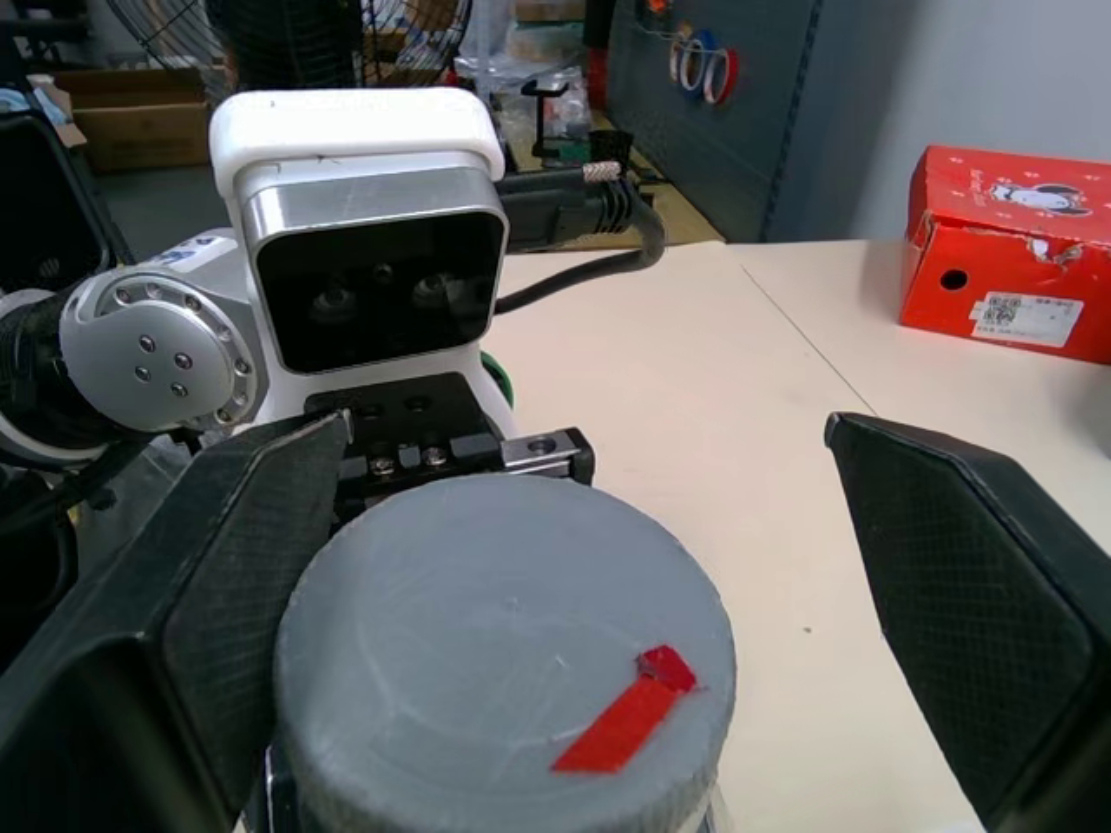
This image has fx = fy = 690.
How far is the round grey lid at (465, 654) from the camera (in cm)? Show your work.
Actual size ≈ 4.6 cm
Opposite edges: (276, 654), (733, 654)
Size in pixels = 733 − 276 = 457 px
Distance from the camera = focal length × actual size ÷ size in pixels = 690 × 4.6 ÷ 457 = 6.9 cm
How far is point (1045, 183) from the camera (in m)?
0.581
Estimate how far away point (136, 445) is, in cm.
27.4
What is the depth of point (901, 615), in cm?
7.9
